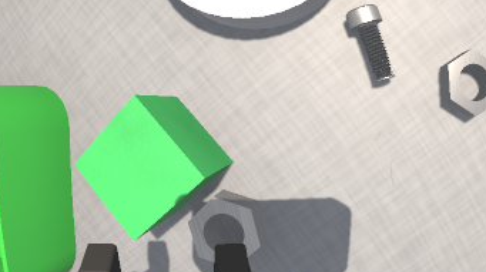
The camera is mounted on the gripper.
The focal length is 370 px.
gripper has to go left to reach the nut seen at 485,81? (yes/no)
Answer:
No
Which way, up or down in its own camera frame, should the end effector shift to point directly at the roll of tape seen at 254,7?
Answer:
To line up on the roll of tape, the camera view shows the gripper should go up.
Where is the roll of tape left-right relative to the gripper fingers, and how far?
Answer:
To be in line with the roll of tape, the fingertips should slide 3.5 centimetres right.
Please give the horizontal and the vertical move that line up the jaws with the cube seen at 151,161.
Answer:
To center the cube seen at 151,161 on the tool axis, the gripper moves 0.8 centimetres left and 1.8 centimetres up.
